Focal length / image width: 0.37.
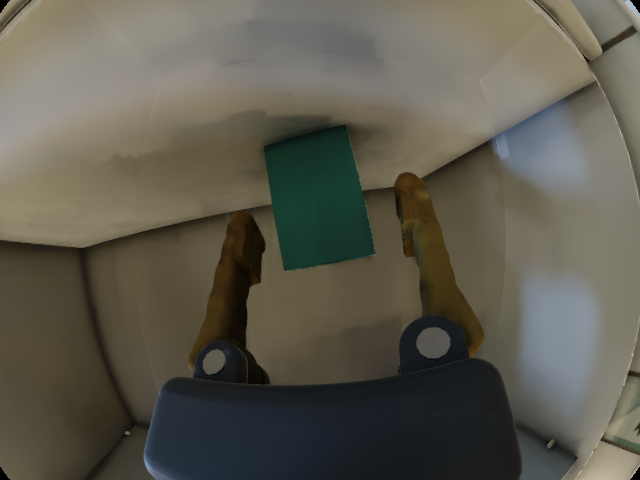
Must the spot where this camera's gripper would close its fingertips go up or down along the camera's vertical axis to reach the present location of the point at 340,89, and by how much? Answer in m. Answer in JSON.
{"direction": "up", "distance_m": 0.051}

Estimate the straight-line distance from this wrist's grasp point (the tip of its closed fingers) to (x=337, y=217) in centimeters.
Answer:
1.4

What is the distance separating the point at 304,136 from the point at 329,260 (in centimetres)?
7.2

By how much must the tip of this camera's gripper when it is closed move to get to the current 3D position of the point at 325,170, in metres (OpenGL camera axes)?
(0.000, 0.022, 0.011)

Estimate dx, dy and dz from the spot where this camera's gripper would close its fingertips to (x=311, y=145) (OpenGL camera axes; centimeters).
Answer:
(-0.7, 3.8, 0.9)

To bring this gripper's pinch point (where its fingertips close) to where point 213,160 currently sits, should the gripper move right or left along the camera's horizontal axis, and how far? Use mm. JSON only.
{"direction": "left", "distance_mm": 69}

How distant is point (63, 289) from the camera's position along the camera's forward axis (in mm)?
175

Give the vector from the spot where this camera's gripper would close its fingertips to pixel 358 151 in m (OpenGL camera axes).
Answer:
(0.026, 0.051, -0.033)

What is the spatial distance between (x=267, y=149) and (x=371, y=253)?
0.08 meters

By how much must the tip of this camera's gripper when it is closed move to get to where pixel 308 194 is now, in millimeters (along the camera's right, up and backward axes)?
(-9, 9, 9)

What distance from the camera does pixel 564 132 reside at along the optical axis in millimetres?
88

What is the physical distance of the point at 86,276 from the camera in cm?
22.9

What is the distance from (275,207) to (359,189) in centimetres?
4.7

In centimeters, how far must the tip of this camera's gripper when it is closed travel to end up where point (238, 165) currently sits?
7.0

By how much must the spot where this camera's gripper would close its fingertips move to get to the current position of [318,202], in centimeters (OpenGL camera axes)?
(-0.3, 0.4, 1.0)

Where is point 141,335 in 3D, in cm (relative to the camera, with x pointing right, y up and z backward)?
(-24.5, -13.1, -24.1)

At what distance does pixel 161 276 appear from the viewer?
25.4 cm

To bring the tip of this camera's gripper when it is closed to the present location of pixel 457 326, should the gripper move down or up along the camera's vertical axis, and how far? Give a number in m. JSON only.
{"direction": "down", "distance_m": 0.038}

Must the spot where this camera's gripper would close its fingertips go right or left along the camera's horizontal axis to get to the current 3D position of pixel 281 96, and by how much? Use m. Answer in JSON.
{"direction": "left", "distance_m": 0.019}

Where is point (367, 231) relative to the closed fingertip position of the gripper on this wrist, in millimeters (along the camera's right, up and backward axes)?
(22, -11, 15)
